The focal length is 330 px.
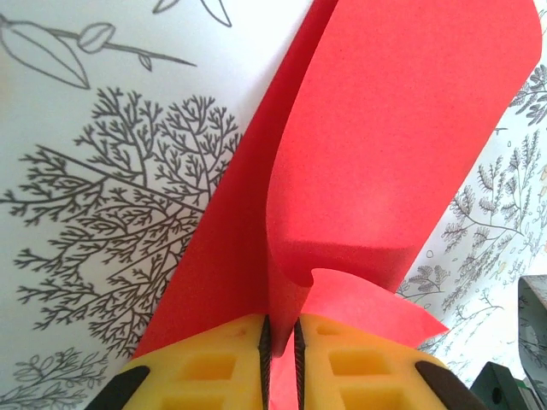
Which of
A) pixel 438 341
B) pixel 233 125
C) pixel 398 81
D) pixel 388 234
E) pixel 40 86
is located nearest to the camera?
pixel 40 86

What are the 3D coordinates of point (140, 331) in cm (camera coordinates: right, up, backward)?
(-3.2, -3.0, -7.7)

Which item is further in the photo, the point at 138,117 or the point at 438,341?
the point at 438,341

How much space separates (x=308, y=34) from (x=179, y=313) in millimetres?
72

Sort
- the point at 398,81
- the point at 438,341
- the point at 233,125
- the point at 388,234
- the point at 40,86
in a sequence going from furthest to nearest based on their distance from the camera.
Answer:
the point at 438,341 > the point at 388,234 > the point at 398,81 > the point at 233,125 > the point at 40,86

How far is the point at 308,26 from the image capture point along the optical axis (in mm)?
72

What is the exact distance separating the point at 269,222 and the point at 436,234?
0.305ft

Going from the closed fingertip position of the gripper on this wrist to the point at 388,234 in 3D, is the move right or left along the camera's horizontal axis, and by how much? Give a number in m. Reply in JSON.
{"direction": "right", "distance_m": 0.038}

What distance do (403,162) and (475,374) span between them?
28.1cm

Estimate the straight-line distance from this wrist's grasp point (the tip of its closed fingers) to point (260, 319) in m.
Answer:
0.013

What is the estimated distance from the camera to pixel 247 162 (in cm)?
7.7

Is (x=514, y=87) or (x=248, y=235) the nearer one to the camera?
(x=248, y=235)

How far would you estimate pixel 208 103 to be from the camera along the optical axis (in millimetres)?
67

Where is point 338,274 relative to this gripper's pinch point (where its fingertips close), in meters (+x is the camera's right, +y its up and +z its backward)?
(0.018, 0.012, -0.015)

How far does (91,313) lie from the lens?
69mm

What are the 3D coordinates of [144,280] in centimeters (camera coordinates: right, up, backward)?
(-2.9, -1.6, -7.3)

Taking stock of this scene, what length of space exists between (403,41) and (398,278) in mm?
89

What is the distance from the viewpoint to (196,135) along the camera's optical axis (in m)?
0.068

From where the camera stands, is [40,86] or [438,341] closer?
[40,86]

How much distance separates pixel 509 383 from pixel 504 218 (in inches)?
3.44

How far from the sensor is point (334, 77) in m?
0.081

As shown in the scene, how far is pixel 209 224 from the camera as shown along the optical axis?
7.7cm

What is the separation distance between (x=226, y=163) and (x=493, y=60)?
101mm

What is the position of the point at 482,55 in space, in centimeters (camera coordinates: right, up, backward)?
(6.7, 4.9, -10.7)

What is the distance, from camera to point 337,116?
8.6 cm

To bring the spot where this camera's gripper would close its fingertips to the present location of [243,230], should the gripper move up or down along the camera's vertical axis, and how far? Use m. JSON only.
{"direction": "up", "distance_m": 0.028}

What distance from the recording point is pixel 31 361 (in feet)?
0.214
